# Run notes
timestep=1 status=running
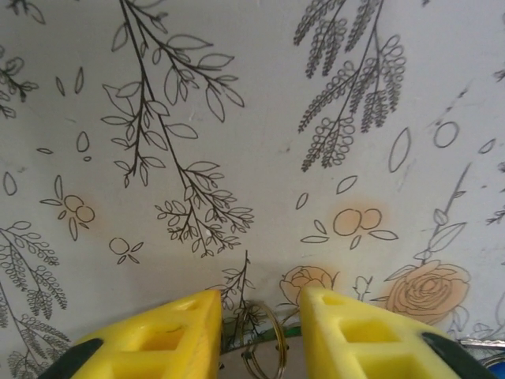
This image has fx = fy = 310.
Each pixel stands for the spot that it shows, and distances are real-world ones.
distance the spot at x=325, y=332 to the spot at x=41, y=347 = 0.10 m.
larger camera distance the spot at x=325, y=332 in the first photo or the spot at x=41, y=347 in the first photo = The spot at x=41, y=347 in the first photo.
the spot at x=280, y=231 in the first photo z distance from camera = 0.09 m.
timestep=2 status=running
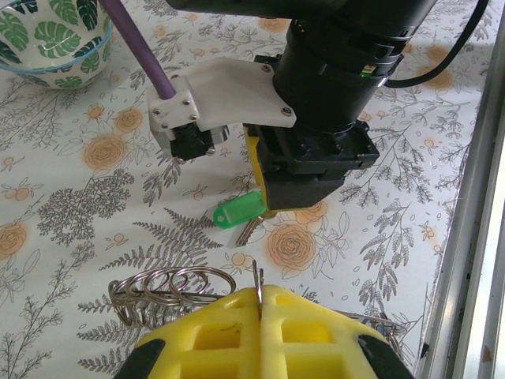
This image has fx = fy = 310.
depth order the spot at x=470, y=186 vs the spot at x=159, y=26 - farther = The spot at x=159, y=26.
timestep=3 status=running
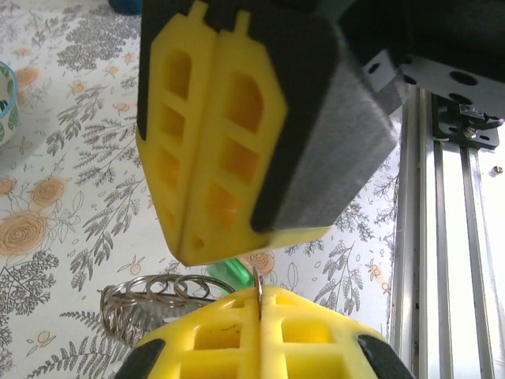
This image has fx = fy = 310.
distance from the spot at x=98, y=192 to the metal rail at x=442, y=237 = 0.32 m.
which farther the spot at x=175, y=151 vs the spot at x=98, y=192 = The spot at x=98, y=192.
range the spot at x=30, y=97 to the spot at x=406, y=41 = 0.40 m.
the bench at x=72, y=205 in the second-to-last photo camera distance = 0.26 m.
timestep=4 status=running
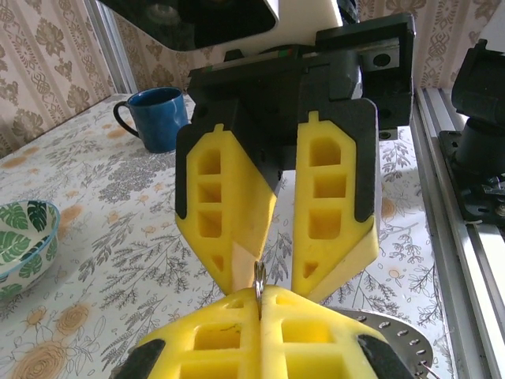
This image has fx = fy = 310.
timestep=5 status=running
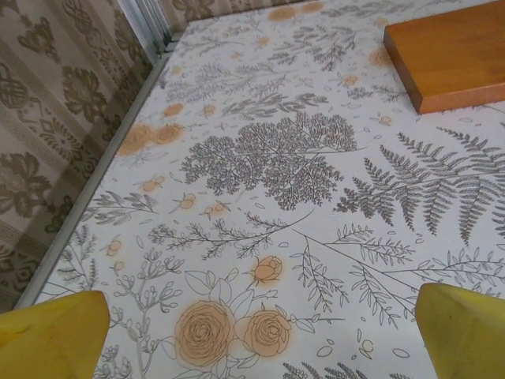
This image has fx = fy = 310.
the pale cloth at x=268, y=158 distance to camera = 0.27 m.
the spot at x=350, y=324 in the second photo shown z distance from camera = 0.07 m.
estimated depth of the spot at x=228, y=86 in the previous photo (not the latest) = 0.13 m.
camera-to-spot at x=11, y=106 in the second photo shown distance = 0.32 m.
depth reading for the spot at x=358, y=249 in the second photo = 0.25 m.
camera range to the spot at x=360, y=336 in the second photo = 0.06 m.
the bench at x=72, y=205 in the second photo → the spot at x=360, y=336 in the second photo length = 0.27 m.
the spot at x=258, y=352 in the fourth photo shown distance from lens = 0.06 m.
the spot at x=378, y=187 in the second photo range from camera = 0.28 m.
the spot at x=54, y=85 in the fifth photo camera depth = 0.34 m.
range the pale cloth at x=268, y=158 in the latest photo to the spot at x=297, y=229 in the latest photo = 0.08 m.
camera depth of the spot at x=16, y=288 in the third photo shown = 0.23 m.
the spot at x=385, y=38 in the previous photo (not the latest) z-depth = 0.11 m.
